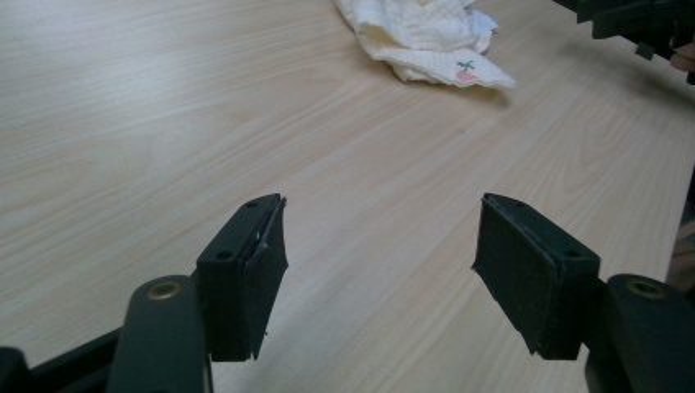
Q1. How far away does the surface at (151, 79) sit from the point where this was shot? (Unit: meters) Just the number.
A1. 0.219

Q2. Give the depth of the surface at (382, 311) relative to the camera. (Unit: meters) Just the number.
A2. 0.161

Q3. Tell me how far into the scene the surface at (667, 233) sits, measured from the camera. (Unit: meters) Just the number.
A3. 0.239

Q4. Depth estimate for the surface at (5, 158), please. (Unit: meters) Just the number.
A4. 0.166

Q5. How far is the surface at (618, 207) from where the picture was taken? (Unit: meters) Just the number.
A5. 0.245

